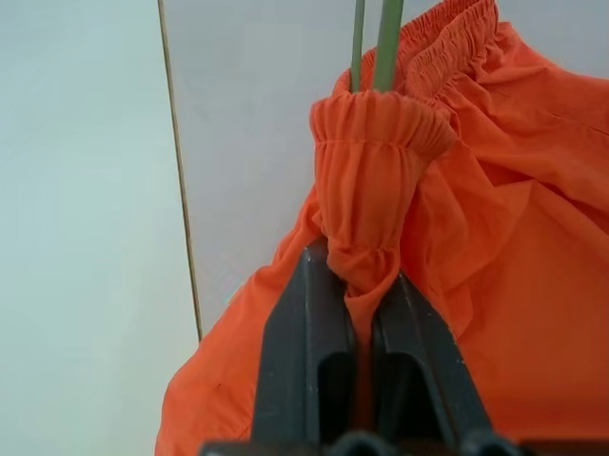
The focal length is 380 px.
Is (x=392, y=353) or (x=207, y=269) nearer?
(x=392, y=353)

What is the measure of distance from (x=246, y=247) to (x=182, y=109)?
0.168 meters

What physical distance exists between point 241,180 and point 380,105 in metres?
0.274

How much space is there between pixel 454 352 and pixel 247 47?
0.365m

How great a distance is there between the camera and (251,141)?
0.332m

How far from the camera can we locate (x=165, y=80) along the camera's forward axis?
394mm

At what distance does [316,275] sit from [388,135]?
0.028 metres

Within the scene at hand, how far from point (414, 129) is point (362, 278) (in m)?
0.028

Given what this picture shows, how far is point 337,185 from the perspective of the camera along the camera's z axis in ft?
0.219

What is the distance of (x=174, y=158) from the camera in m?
0.363

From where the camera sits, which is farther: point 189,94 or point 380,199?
point 189,94

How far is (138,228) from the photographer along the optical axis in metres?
0.361

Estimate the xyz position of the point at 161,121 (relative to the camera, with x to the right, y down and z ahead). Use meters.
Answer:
(-0.148, -0.110, 0.382)

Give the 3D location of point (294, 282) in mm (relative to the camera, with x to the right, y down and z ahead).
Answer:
(-2, 10, 71)

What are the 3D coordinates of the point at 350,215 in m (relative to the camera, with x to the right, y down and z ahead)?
(0.008, -0.002, 0.066)

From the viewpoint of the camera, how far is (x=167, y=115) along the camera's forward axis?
0.380 m

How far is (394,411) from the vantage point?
2.53 inches

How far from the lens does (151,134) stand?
383 millimetres

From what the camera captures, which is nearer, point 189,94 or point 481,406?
point 481,406

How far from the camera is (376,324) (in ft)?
0.215

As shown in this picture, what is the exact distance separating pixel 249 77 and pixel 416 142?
318 millimetres
